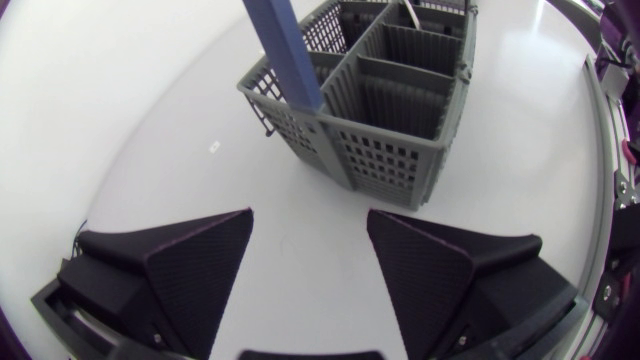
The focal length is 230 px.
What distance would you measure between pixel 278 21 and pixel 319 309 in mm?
211

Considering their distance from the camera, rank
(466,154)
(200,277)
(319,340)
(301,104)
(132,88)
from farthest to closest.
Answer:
1. (132,88)
2. (466,154)
3. (319,340)
4. (301,104)
5. (200,277)

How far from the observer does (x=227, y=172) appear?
0.286m

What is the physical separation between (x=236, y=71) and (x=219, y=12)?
0.310 meters

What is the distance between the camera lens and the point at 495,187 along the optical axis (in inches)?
6.45

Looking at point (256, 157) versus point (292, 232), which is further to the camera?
point (256, 157)

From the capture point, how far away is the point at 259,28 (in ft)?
0.280

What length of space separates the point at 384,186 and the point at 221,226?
0.129m

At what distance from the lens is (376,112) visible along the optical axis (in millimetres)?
176

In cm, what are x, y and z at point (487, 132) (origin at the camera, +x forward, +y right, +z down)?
(19.0, 19.2, -3.3)

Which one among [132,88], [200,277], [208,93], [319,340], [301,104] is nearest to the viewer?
[200,277]

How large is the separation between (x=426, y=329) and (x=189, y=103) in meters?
0.511

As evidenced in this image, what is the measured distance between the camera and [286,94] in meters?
0.119

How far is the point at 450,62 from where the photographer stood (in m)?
0.154

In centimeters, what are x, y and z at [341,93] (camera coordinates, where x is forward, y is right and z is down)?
(15.0, 2.1, -4.8)

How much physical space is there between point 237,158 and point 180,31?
0.481m

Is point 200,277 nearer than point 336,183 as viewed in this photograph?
Yes

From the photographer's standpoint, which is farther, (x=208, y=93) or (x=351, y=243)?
(x=208, y=93)

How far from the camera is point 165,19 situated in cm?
42.3

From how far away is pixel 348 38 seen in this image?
0.234 metres

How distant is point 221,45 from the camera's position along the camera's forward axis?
529mm

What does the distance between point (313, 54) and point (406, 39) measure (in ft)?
0.269

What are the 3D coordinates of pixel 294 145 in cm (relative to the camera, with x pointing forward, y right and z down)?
(21.1, -1.5, -1.7)
